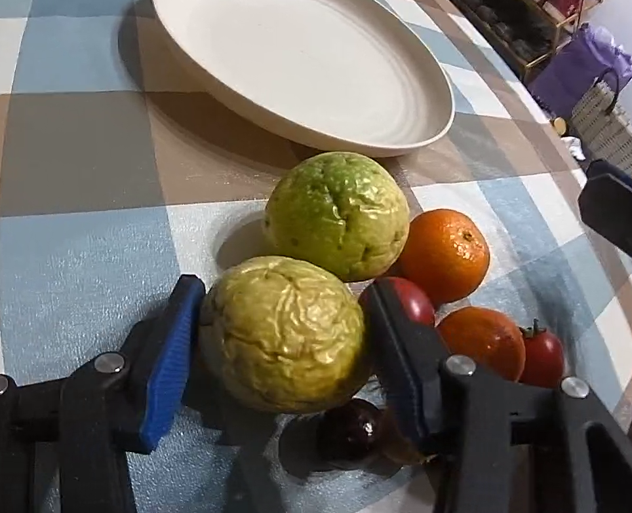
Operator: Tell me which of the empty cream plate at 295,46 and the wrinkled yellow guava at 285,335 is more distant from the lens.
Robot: That would be the empty cream plate.
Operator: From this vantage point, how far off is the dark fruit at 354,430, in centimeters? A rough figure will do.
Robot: Around 12 cm.
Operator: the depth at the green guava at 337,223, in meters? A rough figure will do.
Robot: It's roughly 0.12 m from the lens.
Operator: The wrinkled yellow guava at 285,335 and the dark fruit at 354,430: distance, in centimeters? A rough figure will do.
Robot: Estimated: 5 cm.
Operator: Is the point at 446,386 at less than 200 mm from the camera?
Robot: Yes.
